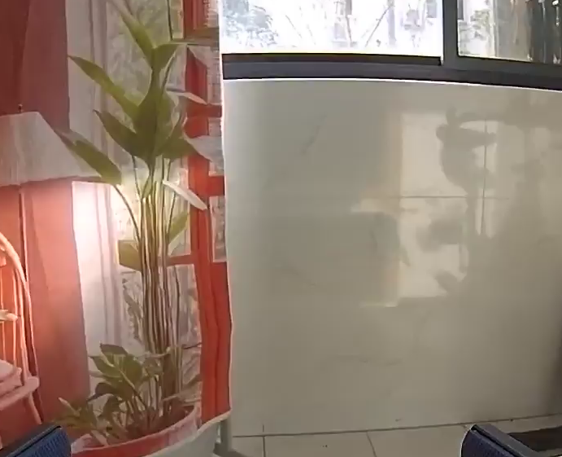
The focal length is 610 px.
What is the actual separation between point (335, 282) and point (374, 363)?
269mm

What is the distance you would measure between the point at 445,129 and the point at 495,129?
0.147 m

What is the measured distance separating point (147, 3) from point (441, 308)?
1108mm

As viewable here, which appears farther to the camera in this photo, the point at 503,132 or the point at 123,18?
the point at 503,132

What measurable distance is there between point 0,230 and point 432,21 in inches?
50.68

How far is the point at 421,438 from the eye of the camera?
166.1 cm

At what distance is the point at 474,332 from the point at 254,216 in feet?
2.352

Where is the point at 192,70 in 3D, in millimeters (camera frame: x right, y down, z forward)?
(-185, -335, 1251)

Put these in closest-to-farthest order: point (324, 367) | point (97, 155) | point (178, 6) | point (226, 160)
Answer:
1. point (97, 155)
2. point (178, 6)
3. point (226, 160)
4. point (324, 367)

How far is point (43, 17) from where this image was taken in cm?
96.8

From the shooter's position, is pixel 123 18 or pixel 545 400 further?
pixel 545 400

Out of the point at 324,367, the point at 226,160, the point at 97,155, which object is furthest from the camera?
the point at 324,367

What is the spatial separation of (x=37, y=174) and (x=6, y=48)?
0.229m

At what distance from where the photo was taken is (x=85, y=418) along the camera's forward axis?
3.714 feet

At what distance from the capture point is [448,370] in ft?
5.569

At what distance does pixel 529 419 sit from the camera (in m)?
1.719

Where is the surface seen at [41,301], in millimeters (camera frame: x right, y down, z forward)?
(-431, 127, 1034)

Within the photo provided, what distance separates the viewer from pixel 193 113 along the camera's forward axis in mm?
1267

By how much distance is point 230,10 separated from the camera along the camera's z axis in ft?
5.291

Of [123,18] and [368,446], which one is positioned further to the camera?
[368,446]

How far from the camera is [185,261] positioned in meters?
1.286

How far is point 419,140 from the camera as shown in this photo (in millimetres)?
1563

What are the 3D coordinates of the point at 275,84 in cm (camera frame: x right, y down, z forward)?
(-1.3, -36.4, 151.0)
